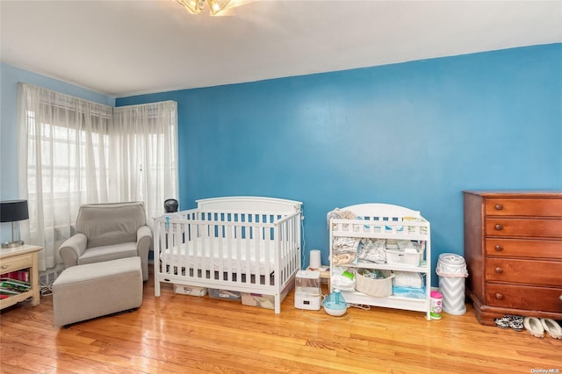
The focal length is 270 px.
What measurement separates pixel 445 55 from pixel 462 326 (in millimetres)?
2470

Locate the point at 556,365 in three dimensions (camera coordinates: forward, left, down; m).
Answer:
(1.69, -1.73, 1.12)

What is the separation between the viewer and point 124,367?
1.72m

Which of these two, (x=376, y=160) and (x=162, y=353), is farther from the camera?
(x=376, y=160)

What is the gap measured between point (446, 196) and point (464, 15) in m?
1.57

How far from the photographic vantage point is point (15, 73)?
9.17 ft

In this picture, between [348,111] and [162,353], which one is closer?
[162,353]

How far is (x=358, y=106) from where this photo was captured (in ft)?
9.58

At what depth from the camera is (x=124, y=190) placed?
3.77 meters

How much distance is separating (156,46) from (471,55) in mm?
2975

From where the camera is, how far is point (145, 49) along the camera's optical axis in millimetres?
2479

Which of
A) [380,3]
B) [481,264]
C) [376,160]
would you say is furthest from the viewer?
[376,160]

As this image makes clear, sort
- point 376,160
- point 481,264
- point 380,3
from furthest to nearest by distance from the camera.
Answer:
1. point 376,160
2. point 481,264
3. point 380,3

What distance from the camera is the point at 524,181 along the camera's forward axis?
2.50m

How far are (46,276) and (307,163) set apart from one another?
325cm

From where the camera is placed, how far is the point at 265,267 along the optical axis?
96.1 inches

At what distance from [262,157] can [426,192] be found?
72.5 inches

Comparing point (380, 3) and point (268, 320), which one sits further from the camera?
point (268, 320)

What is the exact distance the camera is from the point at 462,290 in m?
2.36

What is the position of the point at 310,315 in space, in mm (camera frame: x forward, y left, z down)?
(2355, -259, 1131)

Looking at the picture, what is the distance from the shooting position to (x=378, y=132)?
2.87m

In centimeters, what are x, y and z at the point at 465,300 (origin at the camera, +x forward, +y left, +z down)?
(258, -178, 110)

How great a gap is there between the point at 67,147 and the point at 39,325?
197 cm
